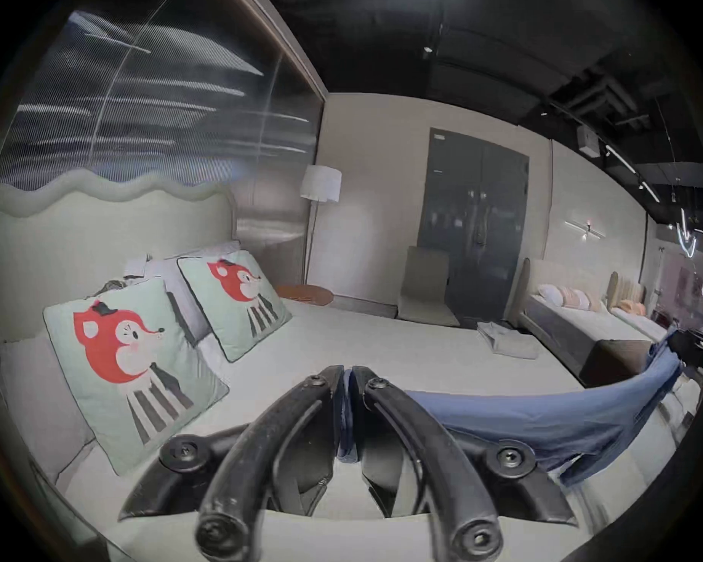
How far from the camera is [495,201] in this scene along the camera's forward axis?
2233 millimetres

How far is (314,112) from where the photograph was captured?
2087 millimetres

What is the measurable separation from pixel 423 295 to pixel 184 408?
1713 millimetres

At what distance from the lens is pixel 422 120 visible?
2116 millimetres

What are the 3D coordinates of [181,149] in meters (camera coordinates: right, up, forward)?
(-0.829, 0.637, 0.702)

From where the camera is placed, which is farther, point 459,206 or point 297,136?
point 459,206

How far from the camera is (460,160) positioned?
2179 millimetres

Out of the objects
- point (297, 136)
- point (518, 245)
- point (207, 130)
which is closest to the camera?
point (207, 130)

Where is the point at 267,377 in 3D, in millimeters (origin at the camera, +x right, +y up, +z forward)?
(-264, -304, 606)

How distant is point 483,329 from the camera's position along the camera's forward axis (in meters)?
1.027

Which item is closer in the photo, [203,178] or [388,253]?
[203,178]

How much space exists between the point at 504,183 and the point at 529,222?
0.640 m

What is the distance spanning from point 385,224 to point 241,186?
1.697 m

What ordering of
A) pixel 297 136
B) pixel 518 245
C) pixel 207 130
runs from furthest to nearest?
pixel 518 245 > pixel 297 136 > pixel 207 130

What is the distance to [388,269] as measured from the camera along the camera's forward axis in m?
2.641

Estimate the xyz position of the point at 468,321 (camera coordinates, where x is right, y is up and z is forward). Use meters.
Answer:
(1.552, -0.537, 2.572)

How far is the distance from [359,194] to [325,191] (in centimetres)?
75.4

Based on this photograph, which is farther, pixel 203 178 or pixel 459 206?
pixel 459 206

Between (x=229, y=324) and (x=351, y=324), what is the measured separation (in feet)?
1.842

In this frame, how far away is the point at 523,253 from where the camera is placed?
2.315 m

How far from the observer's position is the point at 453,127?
81.54 inches

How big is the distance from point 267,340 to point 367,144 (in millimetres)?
2480

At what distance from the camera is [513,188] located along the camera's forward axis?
2.133m
